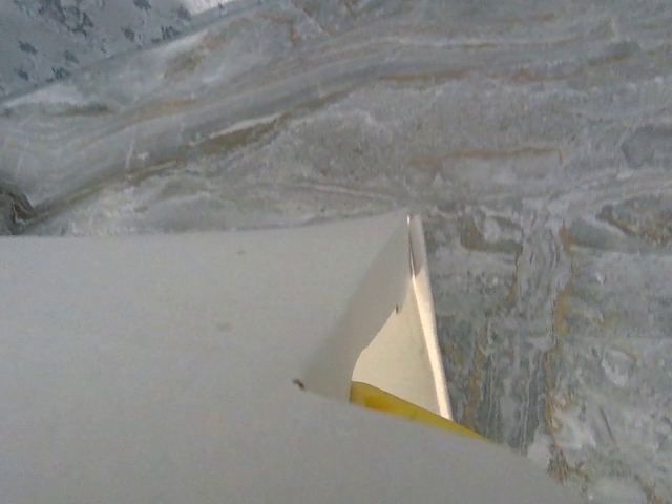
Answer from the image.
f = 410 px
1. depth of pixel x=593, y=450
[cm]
Around 13.7 cm.
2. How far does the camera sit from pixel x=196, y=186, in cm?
Around 24.3 cm.
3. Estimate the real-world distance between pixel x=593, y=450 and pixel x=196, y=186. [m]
Around 0.227 m.
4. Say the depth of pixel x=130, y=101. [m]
Around 0.299 m.
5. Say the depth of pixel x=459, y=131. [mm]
Around 205 mm.
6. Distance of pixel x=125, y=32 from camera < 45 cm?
Yes.
